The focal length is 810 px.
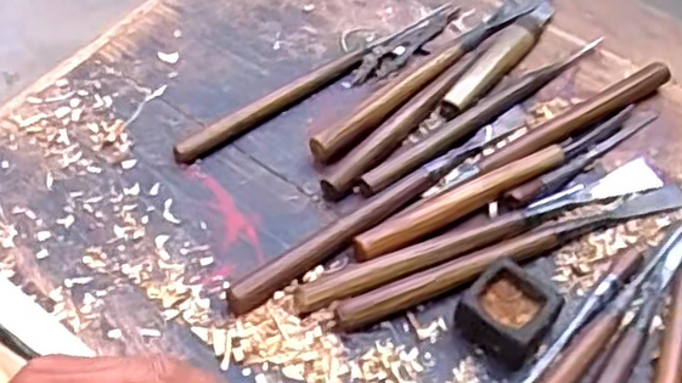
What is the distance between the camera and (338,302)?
0.484 metres

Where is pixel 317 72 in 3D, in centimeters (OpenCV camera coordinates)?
(-1.7, -8.9, 61.0)

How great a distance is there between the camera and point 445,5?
25.70 inches

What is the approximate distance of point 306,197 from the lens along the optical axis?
54.8 centimetres

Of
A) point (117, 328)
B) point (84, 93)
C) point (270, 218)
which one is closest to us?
point (117, 328)

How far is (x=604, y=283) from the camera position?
50.1cm

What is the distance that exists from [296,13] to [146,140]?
0.560 ft

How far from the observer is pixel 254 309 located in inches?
19.21

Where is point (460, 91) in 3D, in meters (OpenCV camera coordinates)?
(0.085, -0.071, 0.585)

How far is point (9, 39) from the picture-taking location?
1.287 meters

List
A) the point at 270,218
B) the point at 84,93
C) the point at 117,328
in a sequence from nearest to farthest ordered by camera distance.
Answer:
the point at 117,328, the point at 270,218, the point at 84,93

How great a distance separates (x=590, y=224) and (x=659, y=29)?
21.5 cm

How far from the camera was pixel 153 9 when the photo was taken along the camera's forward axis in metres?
0.656

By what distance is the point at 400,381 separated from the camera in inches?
18.25

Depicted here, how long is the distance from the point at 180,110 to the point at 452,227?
219 millimetres

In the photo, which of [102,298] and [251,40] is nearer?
[102,298]

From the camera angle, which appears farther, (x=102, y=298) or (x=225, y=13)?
(x=225, y=13)

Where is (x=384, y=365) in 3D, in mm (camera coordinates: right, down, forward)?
(25, 101, 469)

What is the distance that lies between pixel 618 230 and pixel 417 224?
131 millimetres

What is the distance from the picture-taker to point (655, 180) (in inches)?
21.96

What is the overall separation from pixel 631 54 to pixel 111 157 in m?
0.401

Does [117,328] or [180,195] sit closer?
[117,328]

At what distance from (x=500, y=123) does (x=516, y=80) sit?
45 millimetres
